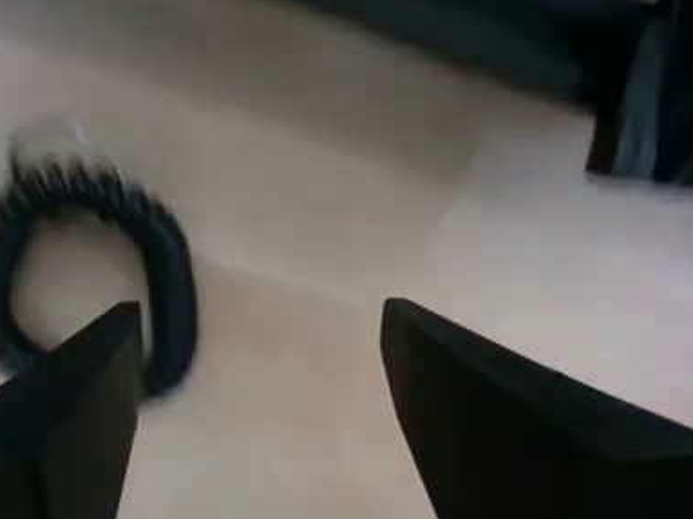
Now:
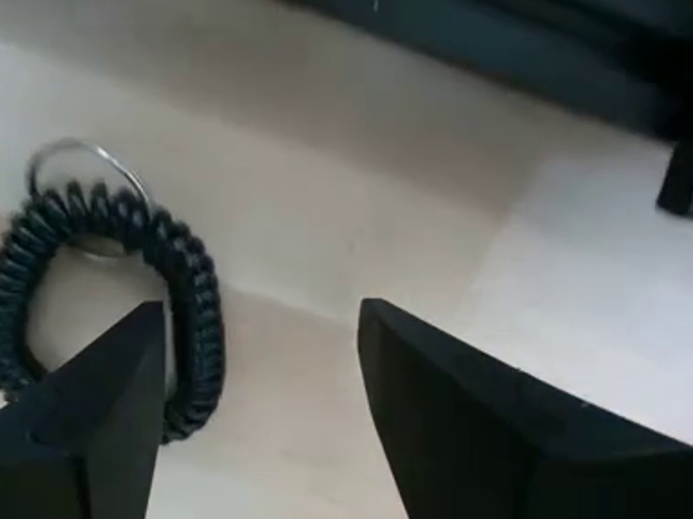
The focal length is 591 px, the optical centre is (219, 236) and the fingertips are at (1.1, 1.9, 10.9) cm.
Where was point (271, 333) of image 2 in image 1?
[242, 298]
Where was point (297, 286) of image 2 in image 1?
[264, 255]
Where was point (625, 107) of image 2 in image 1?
[552, 83]
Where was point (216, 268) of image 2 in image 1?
[188, 240]
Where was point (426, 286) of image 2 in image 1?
[382, 254]
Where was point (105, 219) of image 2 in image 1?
[84, 196]
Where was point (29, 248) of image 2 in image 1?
[13, 226]
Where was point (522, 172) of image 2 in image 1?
[467, 147]
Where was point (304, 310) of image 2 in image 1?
[272, 277]
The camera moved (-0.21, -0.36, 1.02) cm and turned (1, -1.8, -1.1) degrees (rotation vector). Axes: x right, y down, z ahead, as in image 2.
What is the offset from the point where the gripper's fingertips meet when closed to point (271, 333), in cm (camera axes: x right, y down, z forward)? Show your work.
Same point in image 1: (242, 298)
Lens distortion: small
Corrected for the turn = (242, 298) rotated by (-1, 1.8, 1.1) degrees = (259, 309)
Parallax in y = 309 − 333 = -24 px
Pixels from centre = 309 − 236 = 73 px
Depth = (focal length × move down − pixels from centre × move ahead) / parallax = (591 × (-0.36) − 73 × 1.02) / (-24) = (-212.76 − 74.46) / (-24) = -287.22 / (-24) = 12.0 cm
Right of the camera = (x − centre x) × depth / focal length = (271 − 219) × 12.0 / 591 = 1.1 cm
Down from the camera = (y − centre y) × depth / focal length = (333 − 236) × 12.0 / 591 = 2.0 cm
From the fingertips = (right, down, depth) − fingertips = (1.1, 2.0, 12.0) − (1.1, 1.9, 10.9) = (0.0, 0.1, 1.1) cm
Between the fingers? maybe
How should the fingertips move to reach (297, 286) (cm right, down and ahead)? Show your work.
Same point in image 1: (264, 255)
Lens distortion: small
Corrected for the turn = (264, 255) rotated by (-1, 1.8, 1.1) degrees = (282, 266)
Parallax in y = 266 − 286 = -20 px
Pixels from centre = 266 − 236 = 30 px
Depth = (focal length × move down − pixels from centre × move ahead) / parallax = (591 × (-0.36) − 30 × 1.02) / (-20) = (-212.76 − 30.6) / (-20) = -243.36 / (-20) = 12.2 cm
Right of the camera = (x − centre x) × depth / focal length = (297 − 219) × 12.2 / 591 = 1.6 cm
Down from the camera = (y − centre y) × depth / focal length = (286 − 236) × 12.2 / 591 = 1.0 cm
From the fingertips = (right, down, depth) − fingertips = (1.6, 1.0, 12.2) − (1.1, 1.9, 10.9) = (0.5, -0.9, 1.3) cm
Between the fingers? maybe
